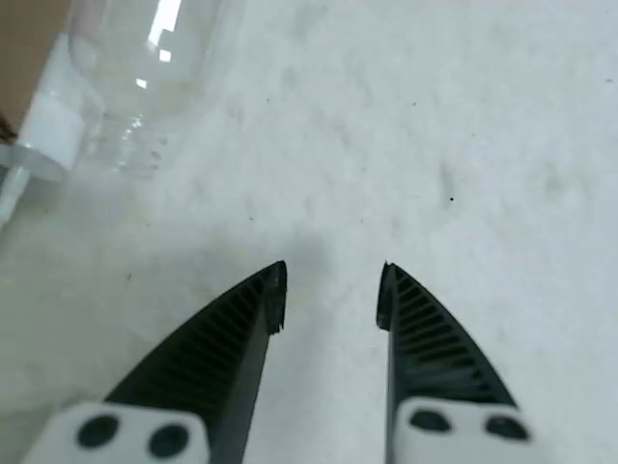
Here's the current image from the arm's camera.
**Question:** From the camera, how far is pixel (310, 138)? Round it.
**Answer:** 15 centimetres

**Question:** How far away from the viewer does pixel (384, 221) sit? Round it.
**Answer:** 15 centimetres

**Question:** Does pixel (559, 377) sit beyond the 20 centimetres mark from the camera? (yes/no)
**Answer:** No

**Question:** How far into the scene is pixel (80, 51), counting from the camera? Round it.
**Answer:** 14 centimetres

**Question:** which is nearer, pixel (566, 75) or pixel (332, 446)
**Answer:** Pixel (332, 446)

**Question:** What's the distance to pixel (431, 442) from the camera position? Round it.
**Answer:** 7 centimetres

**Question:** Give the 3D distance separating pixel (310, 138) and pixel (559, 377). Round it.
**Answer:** 12 centimetres

